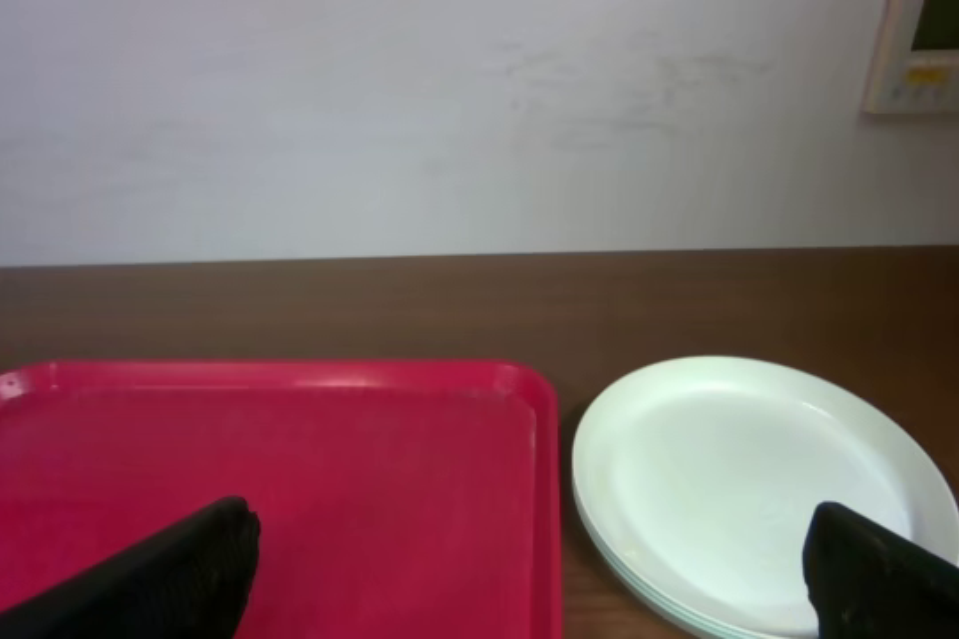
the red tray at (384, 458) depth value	13.8 inches.
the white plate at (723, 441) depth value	13.8 inches.
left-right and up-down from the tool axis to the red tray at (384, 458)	3.5 inches left and 6.0 inches down.
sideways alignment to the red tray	3.5 inches left.
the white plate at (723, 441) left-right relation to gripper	Right.
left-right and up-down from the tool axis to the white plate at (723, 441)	4.6 inches right and 5.6 inches down.
